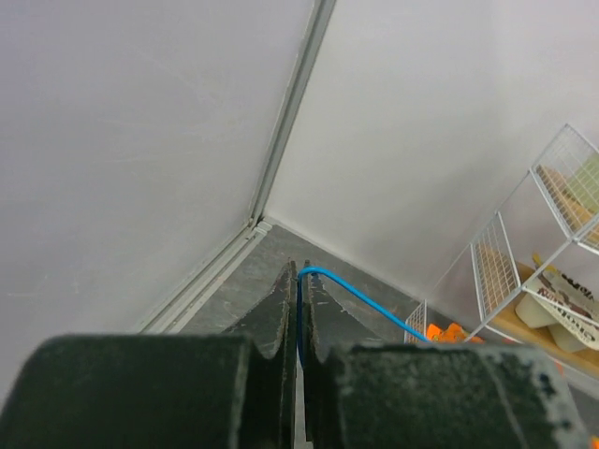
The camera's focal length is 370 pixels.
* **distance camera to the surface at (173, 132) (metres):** 0.452
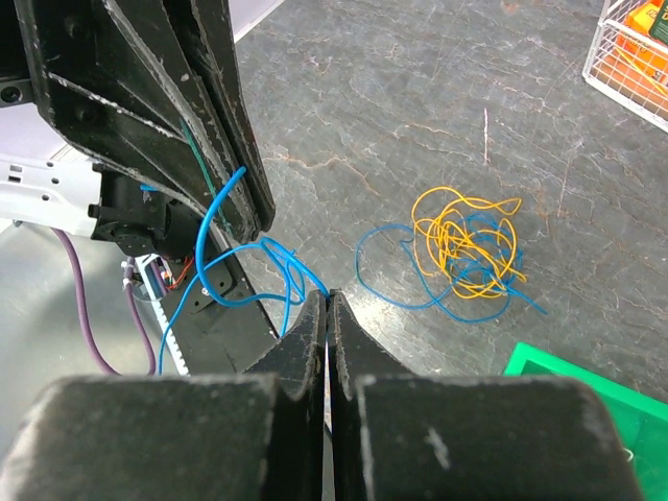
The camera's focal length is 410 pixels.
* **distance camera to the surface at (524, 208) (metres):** 0.403
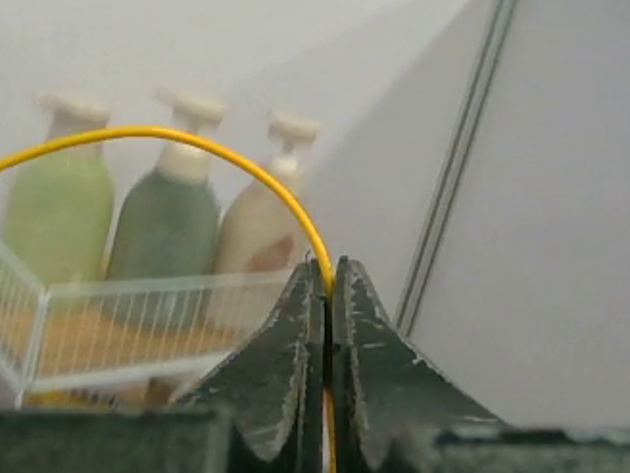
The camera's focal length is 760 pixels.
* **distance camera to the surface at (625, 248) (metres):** 1.003
